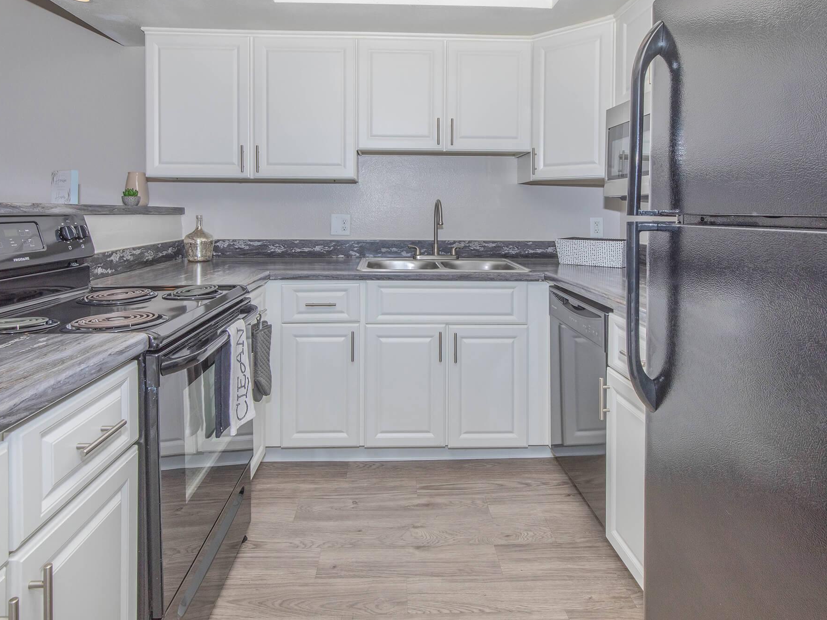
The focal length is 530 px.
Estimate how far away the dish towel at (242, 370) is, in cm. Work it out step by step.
Endpoints: (239, 319), (242, 425)
Real size ≈ 32.3 cm
Size in the image = √((242 - 239)² + (425 - 319)²) = 106 px
Distance from the camera = focal length × real size / size in the image = 530 × 32.3 / 106 = 161.5 cm
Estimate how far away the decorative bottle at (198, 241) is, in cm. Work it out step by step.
Endpoints: (197, 215), (203, 261)
Real size ≈ 24.7 cm
Size in the image = √((203 - 197)² + (261 - 215)²) = 46 px
Distance from the camera = focal length × real size / size in the image = 530 × 24.7 / 46 = 284.6 cm
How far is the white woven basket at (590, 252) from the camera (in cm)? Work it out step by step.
Endpoints: (556, 250), (625, 253)
Real size ≈ 33.9 cm
Size in the image = √((625 - 556)² + (253 - 250)²) = 69 px
Distance from the camera = focal length × real size / size in the image = 530 × 33.9 / 69 = 260.4 cm
